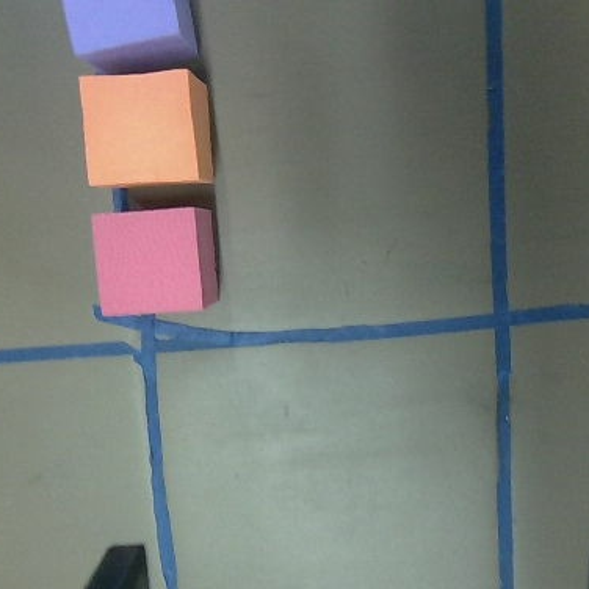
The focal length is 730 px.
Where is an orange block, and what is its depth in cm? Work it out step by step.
Location: (144, 118)
Endpoints: (86, 132), (209, 125)
Size in the image = √((209 − 86)² + (132 − 125)²) = 123 px
Actual size ≈ 7.1 cm
Depth = focal length × actual size ÷ size in the image = 730 × 7.1 ÷ 123 = 42.1 cm
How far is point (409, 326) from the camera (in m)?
0.483
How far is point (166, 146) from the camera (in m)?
0.421
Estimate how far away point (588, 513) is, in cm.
51.2
